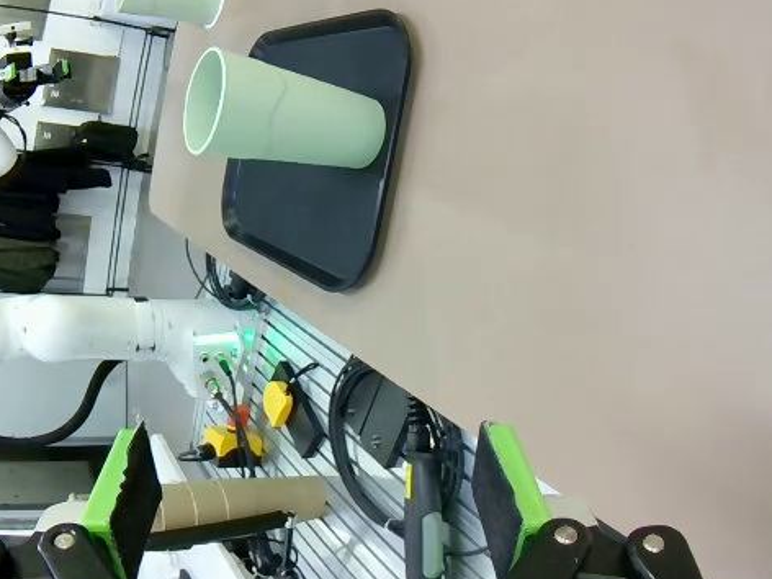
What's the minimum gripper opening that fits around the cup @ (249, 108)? Around 7.2 cm.
